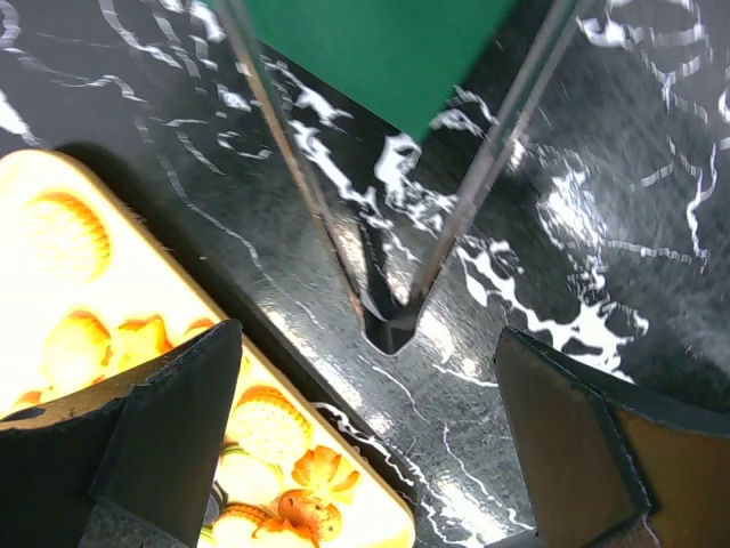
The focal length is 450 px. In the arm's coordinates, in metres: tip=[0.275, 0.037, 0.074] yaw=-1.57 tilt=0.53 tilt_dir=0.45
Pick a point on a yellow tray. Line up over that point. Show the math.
Yellow tray: pixel (143, 284)
Where the gripper would land: (400, 268)
Offset right in the image ≈ -0.138 m
Offset up in the image ≈ -0.018 m
Image right, in the arm's axes = (cos(yaw), sin(yaw)) = (cos(-1.57), sin(-1.57)) = (0.001, -1.000)
Image up, in the arm's axes = (-sin(yaw), cos(yaw)) = (1.000, 0.001)
Move = offset right × image right + offset up × image up = -0.138 × (0.001, -1.000) + (-0.018) × (1.000, 0.001) = (-0.018, 0.138) m
Target = tip + move = (0.275, 0.037) + (-0.018, 0.138) = (0.257, 0.175) m
Distance to move = √((-0.018)² + 0.138²) = 0.139 m
Lined up to begin with (within 0.02 m)? 0.139 ≥ 0.02, so no
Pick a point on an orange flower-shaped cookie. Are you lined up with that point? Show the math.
Orange flower-shaped cookie: pixel (327, 478)
Where the gripper would land: (400, 268)
Offset right in the image ≈ -0.038 m
Offset up in the image ≈ -0.130 m
Image right, in the arm's axes = (cos(yaw), sin(yaw)) = (cos(-1.57), sin(-1.57)) = (0.001, -1.000)
Image up, in the arm's axes = (-sin(yaw), cos(yaw)) = (1.000, 0.001)
Move = offset right × image right + offset up × image up = -0.038 × (0.001, -1.000) + (-0.130) × (1.000, 0.001) = (-0.130, 0.038) m
Target = tip + move = (0.275, 0.037) + (-0.130, 0.038) = (0.145, 0.075) m
Distance to move = √((-0.130)² + 0.038²) = 0.135 m
Lined up (within 0.02 m)? 0.135 ≥ 0.02, so no
